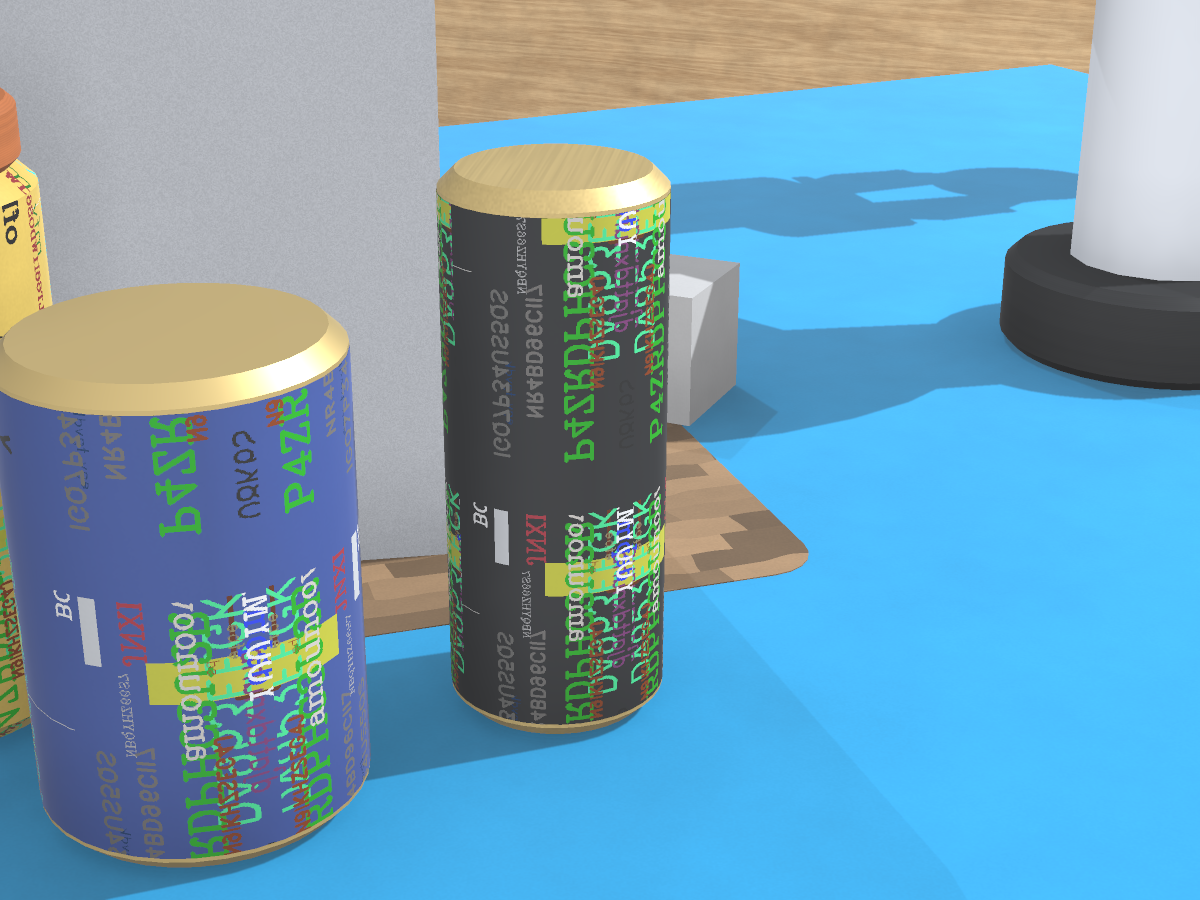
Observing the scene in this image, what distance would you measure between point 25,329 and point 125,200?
4.27 inches

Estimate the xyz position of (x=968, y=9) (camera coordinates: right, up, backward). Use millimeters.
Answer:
(663, 793, -3324)

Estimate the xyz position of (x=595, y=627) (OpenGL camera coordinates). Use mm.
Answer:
(-1, -42, -432)

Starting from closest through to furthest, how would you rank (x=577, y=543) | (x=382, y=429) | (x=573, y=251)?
(x=573, y=251), (x=577, y=543), (x=382, y=429)

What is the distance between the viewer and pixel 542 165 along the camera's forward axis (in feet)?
1.37

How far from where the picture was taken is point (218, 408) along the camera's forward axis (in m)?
0.35

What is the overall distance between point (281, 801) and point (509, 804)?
0.177ft

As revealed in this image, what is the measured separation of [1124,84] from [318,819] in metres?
0.42

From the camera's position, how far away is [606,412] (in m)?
0.41

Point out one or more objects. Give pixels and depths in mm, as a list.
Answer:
- can (555, 430): 412 mm

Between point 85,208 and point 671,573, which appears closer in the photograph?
point 85,208

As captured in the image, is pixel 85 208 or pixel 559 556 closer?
pixel 559 556

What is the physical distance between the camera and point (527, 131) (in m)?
1.06

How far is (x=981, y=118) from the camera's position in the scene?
1.10 m

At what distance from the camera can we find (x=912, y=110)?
3.669 feet

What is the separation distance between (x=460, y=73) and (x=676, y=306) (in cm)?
330.8

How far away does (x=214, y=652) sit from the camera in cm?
37.3

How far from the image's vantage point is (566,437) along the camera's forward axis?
1.353 feet
